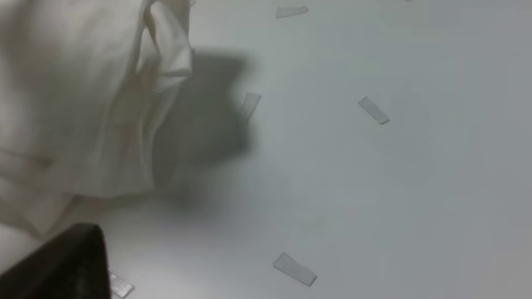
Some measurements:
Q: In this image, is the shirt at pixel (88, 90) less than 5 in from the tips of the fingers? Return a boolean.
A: False
